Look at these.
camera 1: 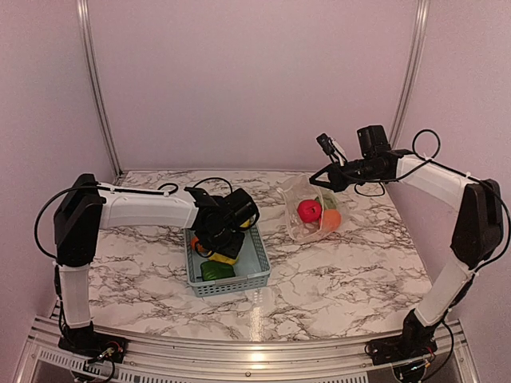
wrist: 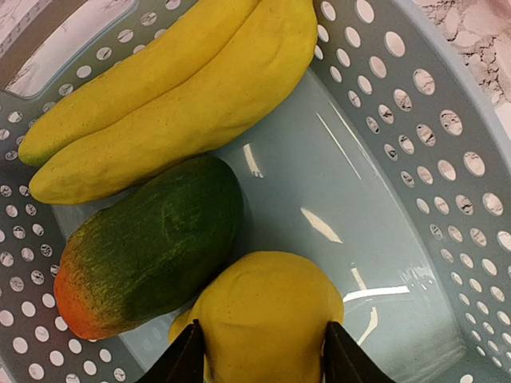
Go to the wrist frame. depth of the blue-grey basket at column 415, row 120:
8.2 centimeters.
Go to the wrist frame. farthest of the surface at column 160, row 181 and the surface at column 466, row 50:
The surface at column 466, row 50.
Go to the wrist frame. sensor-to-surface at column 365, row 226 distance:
13.3 centimeters.
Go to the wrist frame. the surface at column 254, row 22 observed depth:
9.4 centimeters.
